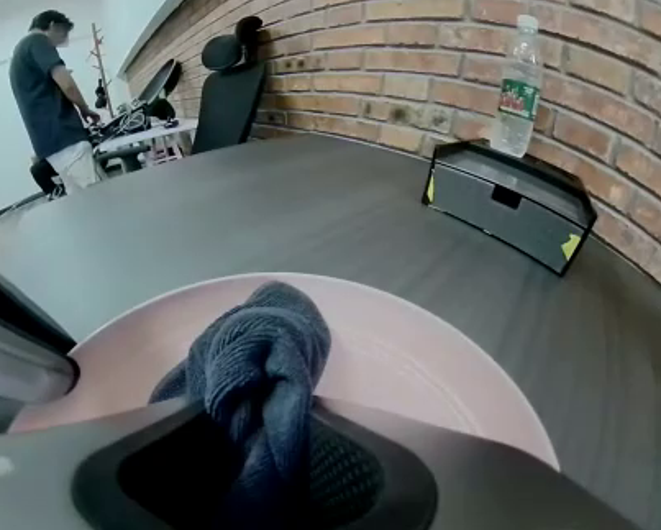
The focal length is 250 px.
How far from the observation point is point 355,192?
363 mm

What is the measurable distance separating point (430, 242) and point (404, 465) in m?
0.248

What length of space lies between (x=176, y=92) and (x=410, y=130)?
1664 mm

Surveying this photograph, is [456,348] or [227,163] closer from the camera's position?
[456,348]

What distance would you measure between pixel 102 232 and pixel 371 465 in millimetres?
363

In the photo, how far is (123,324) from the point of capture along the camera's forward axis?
104 mm

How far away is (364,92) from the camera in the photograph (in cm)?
57.3

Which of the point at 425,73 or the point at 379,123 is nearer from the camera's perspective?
the point at 425,73

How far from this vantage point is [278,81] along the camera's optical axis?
0.723 metres

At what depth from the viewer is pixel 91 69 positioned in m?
1.205

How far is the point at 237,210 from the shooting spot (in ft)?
0.952

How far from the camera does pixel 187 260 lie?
0.208 m

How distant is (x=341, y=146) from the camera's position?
1.942 ft

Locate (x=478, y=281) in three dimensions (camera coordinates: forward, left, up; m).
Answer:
(0.231, -0.140, -0.014)

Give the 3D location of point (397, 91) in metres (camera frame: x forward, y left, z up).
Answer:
(0.520, -0.172, 0.391)

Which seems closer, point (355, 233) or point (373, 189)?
point (355, 233)

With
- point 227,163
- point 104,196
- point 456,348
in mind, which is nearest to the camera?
point 456,348

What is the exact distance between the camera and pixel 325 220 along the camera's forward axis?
289 millimetres

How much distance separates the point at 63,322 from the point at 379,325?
246mm

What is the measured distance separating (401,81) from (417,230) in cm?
43.2

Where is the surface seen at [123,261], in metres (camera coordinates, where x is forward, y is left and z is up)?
(0.194, 0.207, 0.005)

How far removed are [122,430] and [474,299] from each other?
0.247 metres

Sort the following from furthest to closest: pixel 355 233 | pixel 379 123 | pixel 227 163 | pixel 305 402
pixel 379 123 > pixel 227 163 > pixel 355 233 > pixel 305 402
